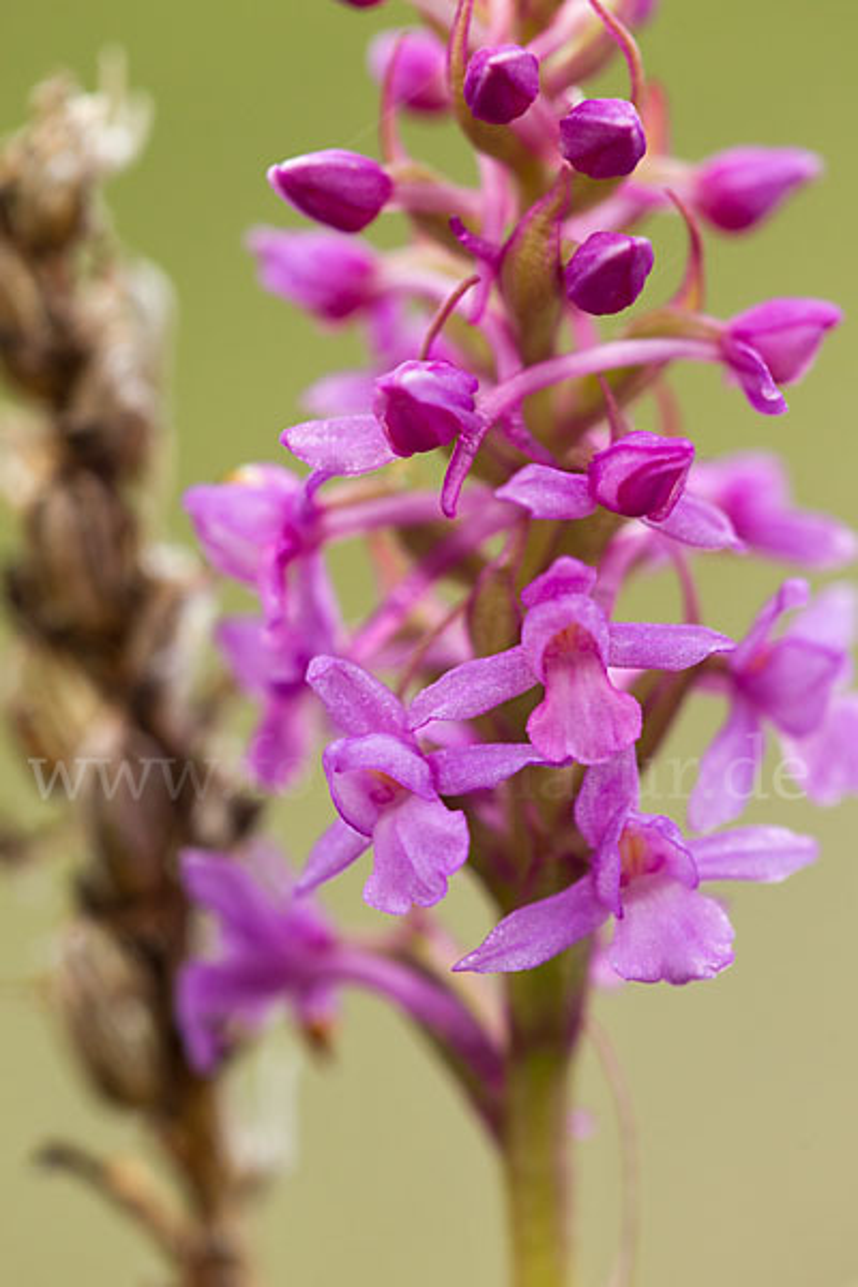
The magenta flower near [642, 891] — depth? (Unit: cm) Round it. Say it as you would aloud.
eight centimetres

